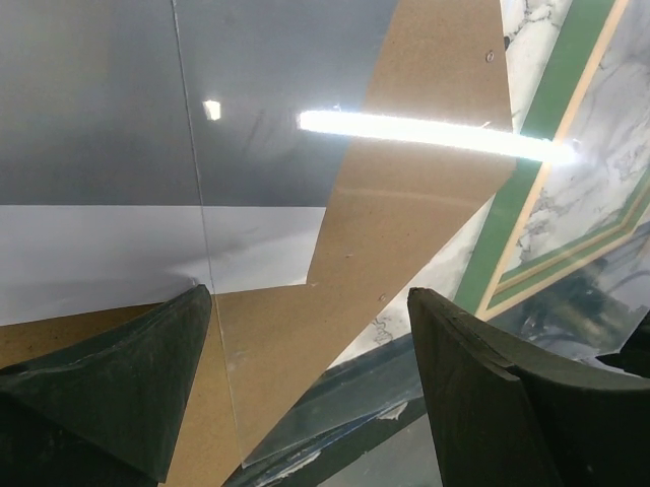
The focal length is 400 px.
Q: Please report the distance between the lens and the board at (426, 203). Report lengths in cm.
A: approx. 20.8 centimeters
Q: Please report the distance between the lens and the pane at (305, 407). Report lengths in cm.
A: approx. 25.6 centimeters
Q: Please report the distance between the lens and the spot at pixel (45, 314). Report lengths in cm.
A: approx. 12.0 centimeters
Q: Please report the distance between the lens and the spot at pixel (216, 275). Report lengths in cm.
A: approx. 15.1 centimeters
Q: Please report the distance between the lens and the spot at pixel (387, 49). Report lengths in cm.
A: approx. 14.4 centimeters
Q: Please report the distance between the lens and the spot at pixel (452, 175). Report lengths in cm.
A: approx. 20.9 centimeters
